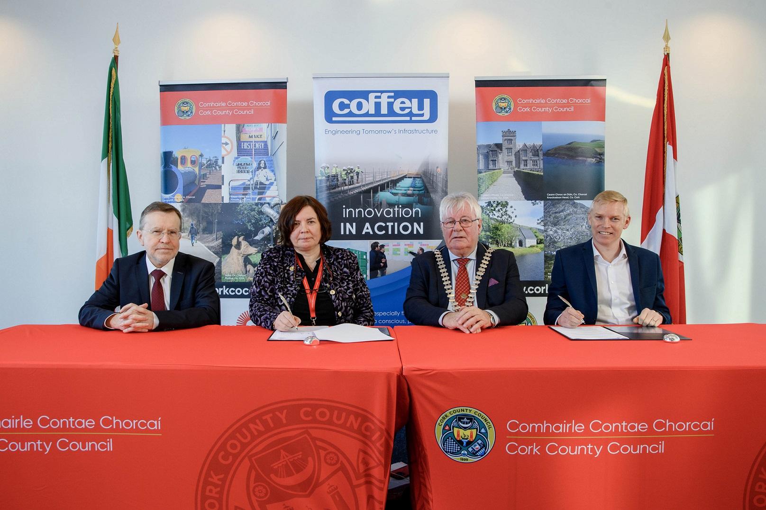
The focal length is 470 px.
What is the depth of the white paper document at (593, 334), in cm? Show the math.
Opposite edges: (549, 327), (628, 339)
Real size ≈ 32.0 cm
Apparent size = sqrt((628 - 549)^2 + (339 - 327)^2) = 80 px
Depth = focal length * real size / apparent size = 470 * 32.0 / 80 = 188.0 cm
